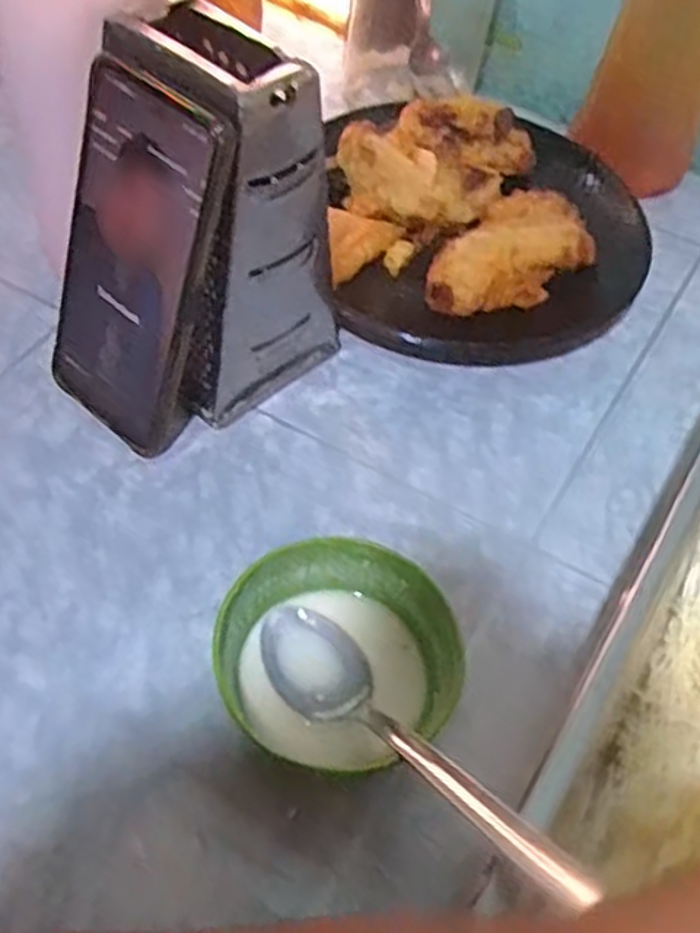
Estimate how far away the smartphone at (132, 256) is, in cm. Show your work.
Edges: (165, 86), (116, 435)
Real size across the view ≈ 16.1 cm
Apparent size = √((165 - 116)² + (435 - 86)²) = 352 px
Focal length ≈ 900 px
Distance = focal length × real size / apparent size = 900 × 16.1 / 352 = 41.2 cm
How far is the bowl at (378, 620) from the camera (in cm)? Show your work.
Edges: (210, 654), (465, 654)
Real size across the view ≈ 10.2 cm
Apparent size = 465 - 210 = 255 px
Distance = focal length × real size / apparent size = 900 × 10.2 / 255 = 36.0 cm
